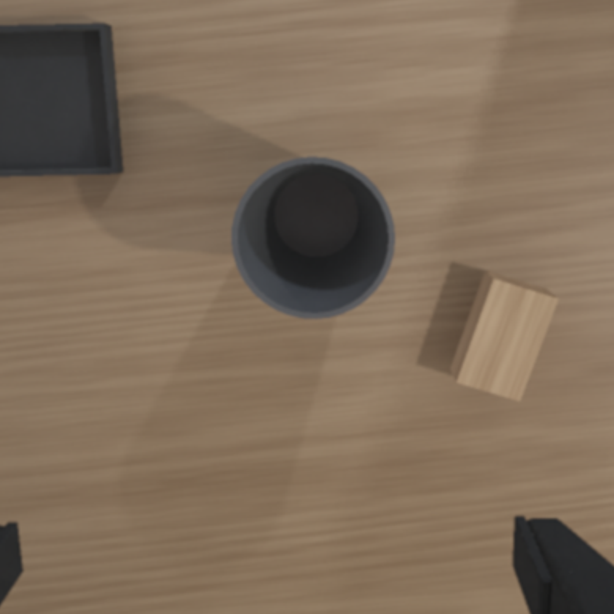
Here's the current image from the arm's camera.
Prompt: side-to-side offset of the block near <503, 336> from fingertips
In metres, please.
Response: Right 0.101 metres

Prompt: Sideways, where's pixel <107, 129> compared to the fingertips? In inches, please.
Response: Left 4.8 inches

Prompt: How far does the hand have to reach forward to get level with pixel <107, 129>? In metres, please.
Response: 0.386 metres

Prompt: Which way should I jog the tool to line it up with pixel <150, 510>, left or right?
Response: Left

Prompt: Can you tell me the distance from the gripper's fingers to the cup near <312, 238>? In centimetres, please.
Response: 38.7 centimetres

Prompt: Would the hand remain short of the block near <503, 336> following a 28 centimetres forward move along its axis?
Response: Yep

